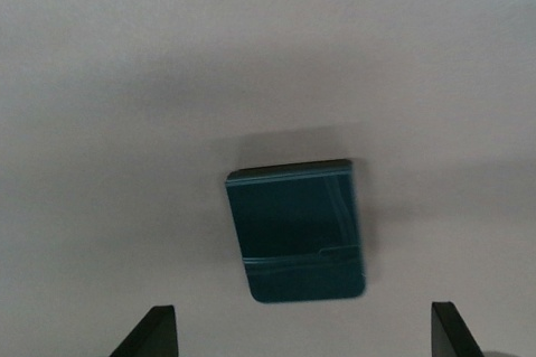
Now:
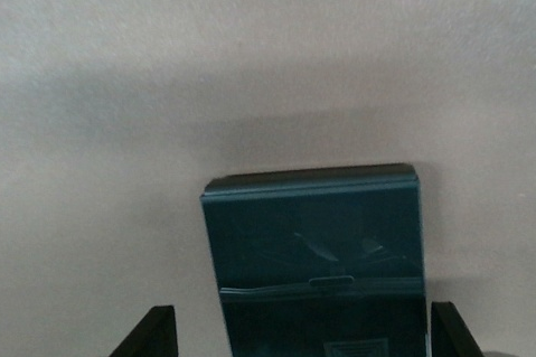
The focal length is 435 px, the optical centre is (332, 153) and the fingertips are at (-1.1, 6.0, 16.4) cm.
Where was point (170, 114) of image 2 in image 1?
[207, 124]
